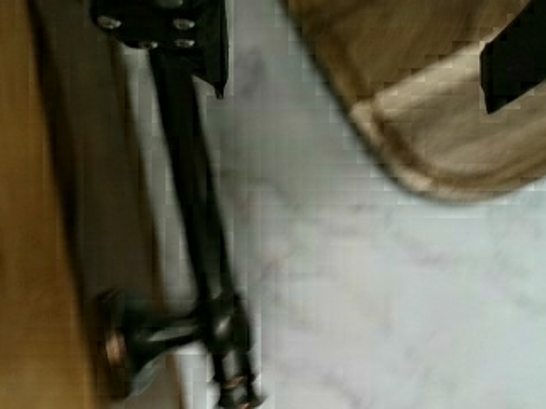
> What is the depth value of the surface at [326, 251] (cm)? No need to be exact.
About 33 cm.
> Distance of the surface at [115, 311] from the lens (cm)? No need to be exact.
About 24 cm.
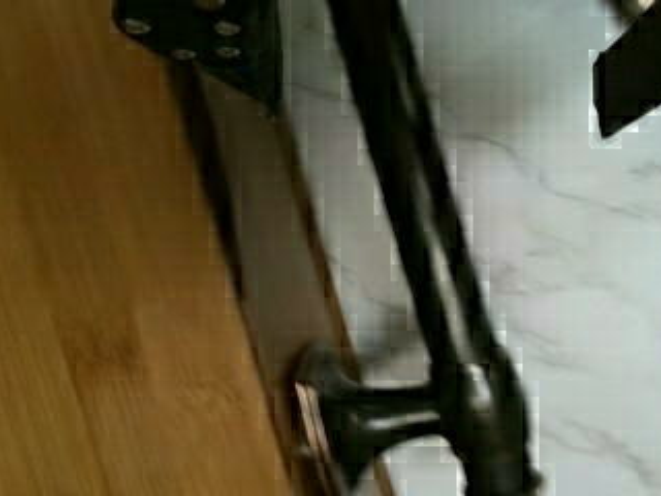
> What is the depth value of the surface at [556, 449] (cm)? No need to be exact.
About 27 cm.
> Distance of the surface at [160, 166] from the lens (cm)? No need to be exact.
About 15 cm.
